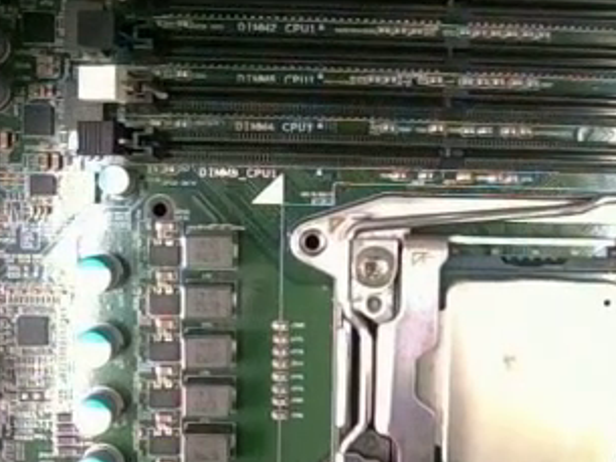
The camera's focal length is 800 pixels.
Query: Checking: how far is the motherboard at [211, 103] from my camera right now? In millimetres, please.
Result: 171 mm.
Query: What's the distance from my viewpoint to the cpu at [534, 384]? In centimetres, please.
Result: 16.7 cm.
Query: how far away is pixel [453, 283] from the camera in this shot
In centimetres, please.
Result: 16.8 cm.
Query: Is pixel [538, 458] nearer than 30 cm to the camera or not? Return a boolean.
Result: True
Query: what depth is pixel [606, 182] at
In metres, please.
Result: 0.173 m.
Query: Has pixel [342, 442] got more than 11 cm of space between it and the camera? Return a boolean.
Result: True
